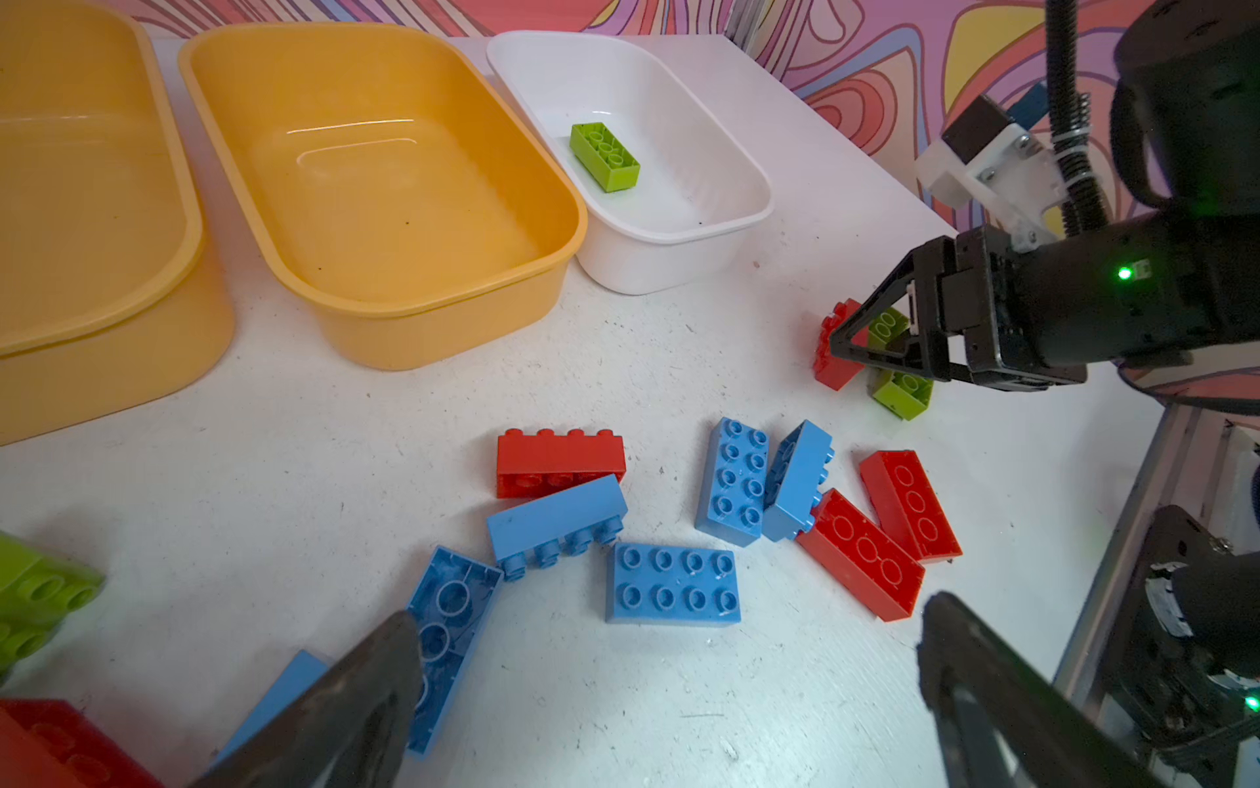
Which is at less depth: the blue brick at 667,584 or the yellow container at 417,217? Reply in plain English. The blue brick sits closer.
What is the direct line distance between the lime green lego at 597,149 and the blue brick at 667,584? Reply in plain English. My estimate is 336 millimetres.
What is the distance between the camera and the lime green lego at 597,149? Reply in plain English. Estimated at 387 millimetres.
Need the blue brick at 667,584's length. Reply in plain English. My estimate is 65 millimetres.
